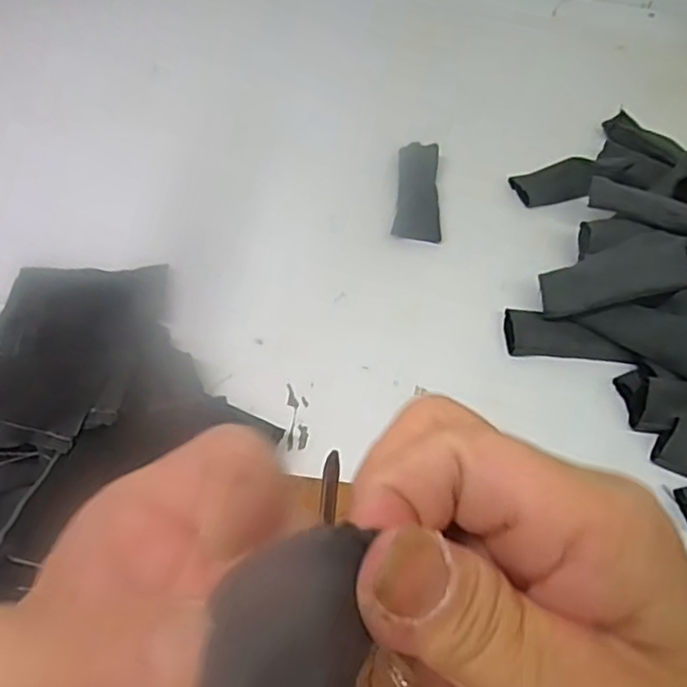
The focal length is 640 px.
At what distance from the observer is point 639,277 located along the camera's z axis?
0.461 m

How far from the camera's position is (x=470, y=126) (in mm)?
637

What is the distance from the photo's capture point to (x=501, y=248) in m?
0.551

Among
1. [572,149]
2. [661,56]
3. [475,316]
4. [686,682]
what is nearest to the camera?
[686,682]

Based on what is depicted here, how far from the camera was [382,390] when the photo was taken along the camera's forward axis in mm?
466

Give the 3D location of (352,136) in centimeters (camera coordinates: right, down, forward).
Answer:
(0.9, -20.1, 62.3)

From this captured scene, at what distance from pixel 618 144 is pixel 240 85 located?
1.260 feet

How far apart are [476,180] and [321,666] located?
558 millimetres

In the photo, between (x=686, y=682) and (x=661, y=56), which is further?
(x=661, y=56)

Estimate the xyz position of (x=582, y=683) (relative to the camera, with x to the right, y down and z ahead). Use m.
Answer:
(0.040, 0.057, 0.105)

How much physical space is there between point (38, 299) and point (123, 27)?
0.386 metres

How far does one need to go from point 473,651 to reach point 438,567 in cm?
1.7

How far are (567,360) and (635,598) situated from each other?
1.314 ft

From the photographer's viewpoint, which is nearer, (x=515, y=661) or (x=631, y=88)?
(x=515, y=661)

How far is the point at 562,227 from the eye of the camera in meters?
0.568

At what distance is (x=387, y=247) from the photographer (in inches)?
21.51

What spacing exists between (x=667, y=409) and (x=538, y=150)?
29.1 cm

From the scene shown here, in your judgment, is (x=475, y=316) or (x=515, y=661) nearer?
(x=515, y=661)

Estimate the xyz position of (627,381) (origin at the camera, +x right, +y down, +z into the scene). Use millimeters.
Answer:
(214, 28, 478)

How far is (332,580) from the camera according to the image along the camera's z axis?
10.4cm

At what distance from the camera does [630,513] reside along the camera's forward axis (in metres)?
0.117

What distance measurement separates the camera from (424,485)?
12.5cm

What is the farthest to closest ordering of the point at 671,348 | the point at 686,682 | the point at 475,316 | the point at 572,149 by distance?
1. the point at 572,149
2. the point at 475,316
3. the point at 671,348
4. the point at 686,682
